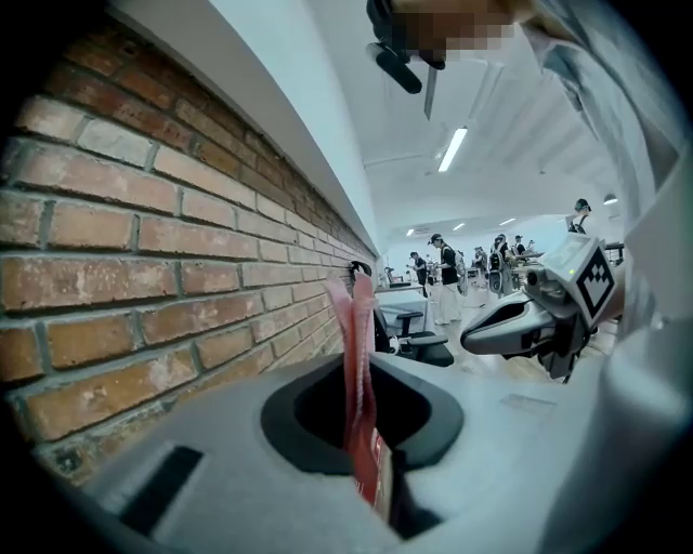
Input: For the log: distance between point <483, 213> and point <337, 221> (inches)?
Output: Around 161in.
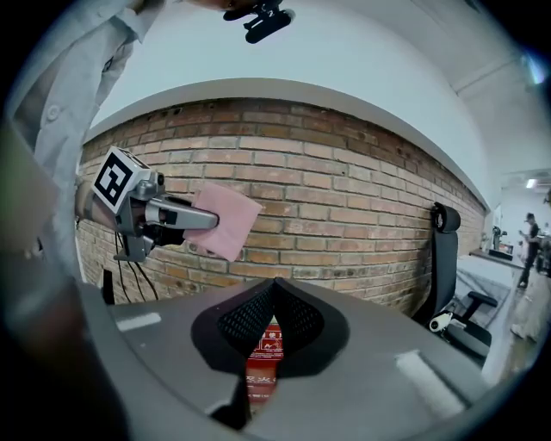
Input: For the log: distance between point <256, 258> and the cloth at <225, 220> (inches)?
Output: Around 12in.
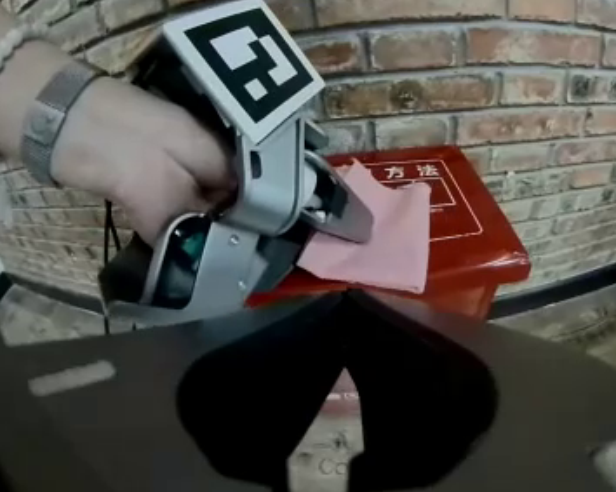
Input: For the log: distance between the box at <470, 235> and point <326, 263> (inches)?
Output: Around 5in.
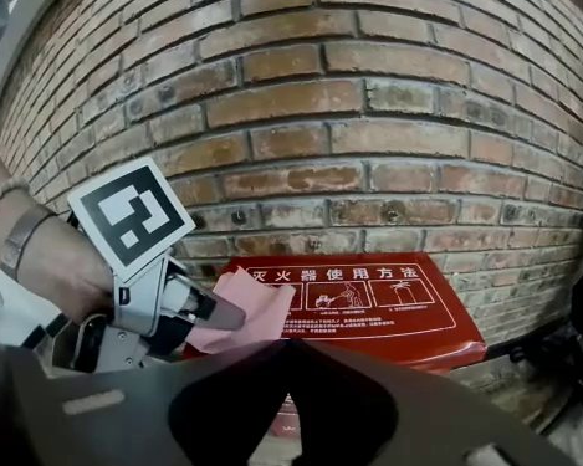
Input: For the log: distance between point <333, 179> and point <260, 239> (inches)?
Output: Around 7in.
